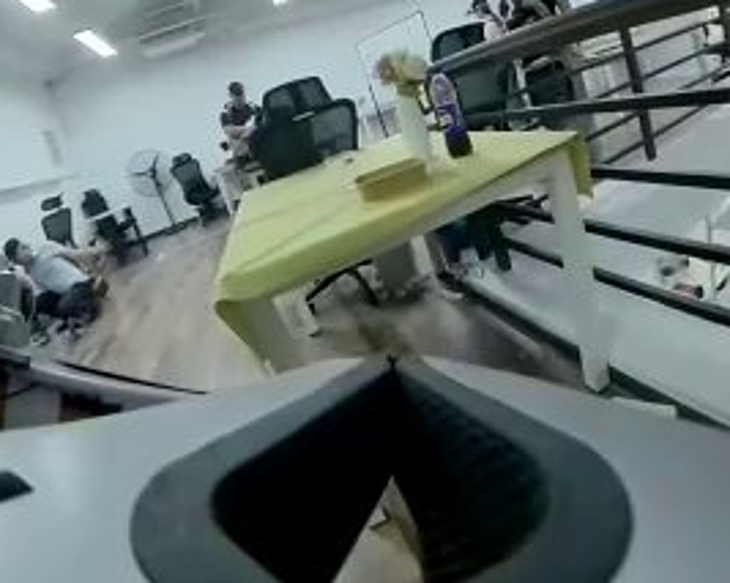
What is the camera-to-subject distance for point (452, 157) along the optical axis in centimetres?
97.6

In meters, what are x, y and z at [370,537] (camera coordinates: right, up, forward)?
(0.009, -0.633, 1.055)

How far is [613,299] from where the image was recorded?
129.7 centimetres

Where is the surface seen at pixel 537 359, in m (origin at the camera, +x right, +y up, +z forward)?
(0.570, -0.248, 1.368)

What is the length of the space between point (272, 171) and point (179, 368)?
126.6cm

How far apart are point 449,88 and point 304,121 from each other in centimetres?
101.2

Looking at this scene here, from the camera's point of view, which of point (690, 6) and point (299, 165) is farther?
point (299, 165)

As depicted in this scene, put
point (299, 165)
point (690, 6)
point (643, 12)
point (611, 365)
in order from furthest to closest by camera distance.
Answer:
point (299, 165), point (611, 365), point (643, 12), point (690, 6)

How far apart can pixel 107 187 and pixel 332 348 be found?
518.9 cm

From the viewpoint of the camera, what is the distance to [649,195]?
6.059 feet

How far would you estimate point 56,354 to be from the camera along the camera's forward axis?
314.1 centimetres

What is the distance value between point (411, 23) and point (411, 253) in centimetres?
336.9

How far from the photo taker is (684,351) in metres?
0.993

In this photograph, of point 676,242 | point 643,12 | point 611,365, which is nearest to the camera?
point 643,12

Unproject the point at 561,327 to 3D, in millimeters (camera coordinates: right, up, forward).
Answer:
(644, -141, 1323)

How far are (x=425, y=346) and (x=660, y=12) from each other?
1.403 meters

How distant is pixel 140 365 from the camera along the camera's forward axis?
98.54 inches

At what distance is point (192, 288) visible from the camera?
3530mm

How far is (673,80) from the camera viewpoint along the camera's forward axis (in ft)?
6.506

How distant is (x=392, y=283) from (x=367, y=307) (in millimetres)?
178

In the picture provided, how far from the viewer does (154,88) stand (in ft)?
16.282

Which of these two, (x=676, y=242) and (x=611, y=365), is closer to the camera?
(x=676, y=242)

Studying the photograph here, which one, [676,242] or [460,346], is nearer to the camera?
[676,242]
